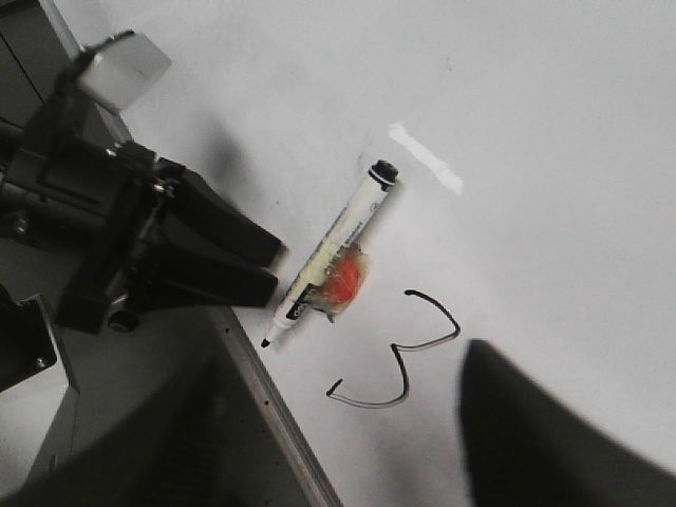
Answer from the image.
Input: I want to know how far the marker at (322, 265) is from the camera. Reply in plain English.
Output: The camera is 29.8 centimeters from the marker at (322, 265).
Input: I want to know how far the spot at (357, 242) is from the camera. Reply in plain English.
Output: The camera is 31.1 centimeters from the spot at (357, 242).
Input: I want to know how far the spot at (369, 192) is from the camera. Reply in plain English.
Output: The camera is 27.8 centimeters from the spot at (369, 192).
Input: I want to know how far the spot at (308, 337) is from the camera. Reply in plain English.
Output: The camera is 33.0 centimeters from the spot at (308, 337).
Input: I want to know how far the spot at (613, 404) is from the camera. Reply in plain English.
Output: The camera is 21.9 centimeters from the spot at (613, 404).
